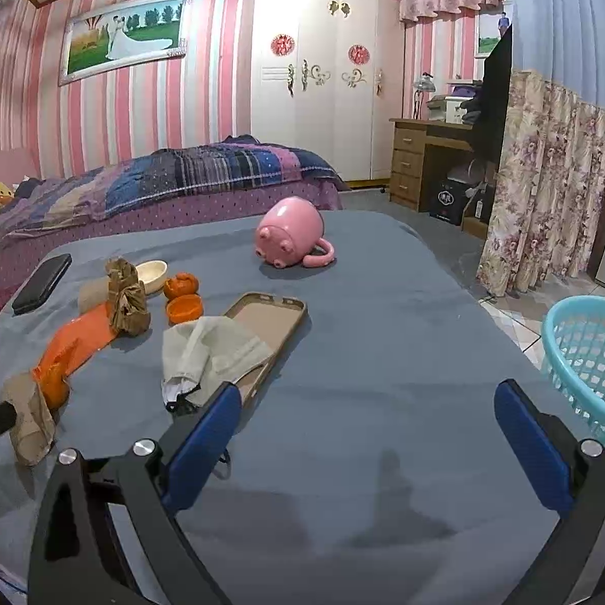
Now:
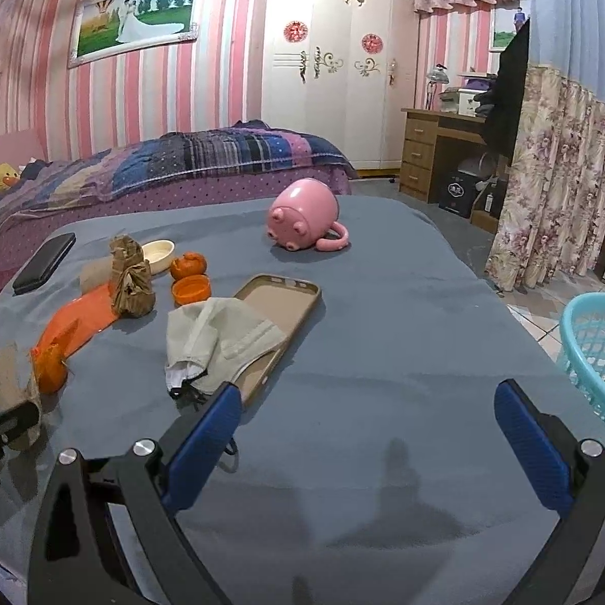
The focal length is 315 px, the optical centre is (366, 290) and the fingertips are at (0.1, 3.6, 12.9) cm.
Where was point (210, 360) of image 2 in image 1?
[202, 375]
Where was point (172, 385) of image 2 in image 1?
[168, 399]
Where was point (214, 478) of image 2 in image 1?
[211, 483]
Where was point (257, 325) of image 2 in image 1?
[246, 342]
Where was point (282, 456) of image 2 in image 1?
[273, 464]
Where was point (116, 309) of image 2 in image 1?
[113, 329]
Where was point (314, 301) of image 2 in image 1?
[300, 317]
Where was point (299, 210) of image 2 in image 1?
[285, 229]
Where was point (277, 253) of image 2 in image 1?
[266, 270]
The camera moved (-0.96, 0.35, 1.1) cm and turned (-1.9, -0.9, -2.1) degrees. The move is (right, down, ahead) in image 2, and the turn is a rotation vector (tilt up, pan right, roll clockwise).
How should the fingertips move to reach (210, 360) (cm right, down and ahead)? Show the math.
Same point in image 1: (202, 375)
Lens distortion: too large to triangulate
Estimated depth ≈ 18.2 cm
Right of the camera ≈ -10.1 cm
Down from the camera ≈ 4.5 cm
From the fingertips = (right, down, depth) - fingertips = (-10.1, 4.5, 18.2) - (0.1, 3.6, 12.9) = (-10.2, 0.9, 5.3) cm
Would closing now pinch that exact spot? no
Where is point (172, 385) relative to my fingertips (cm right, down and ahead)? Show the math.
Same point in image 1: (168, 399)
Lens distortion: too large to triangulate
Estimated depth ≈ 15.4 cm
Right of the camera ≈ -11.5 cm
Down from the camera ≈ 5.6 cm
From the fingertips = (right, down, depth) - fingertips = (-11.5, 5.6, 15.4) - (0.1, 3.6, 12.9) = (-11.6, 2.0, 2.5) cm
Would closing now pinch that exact spot? no
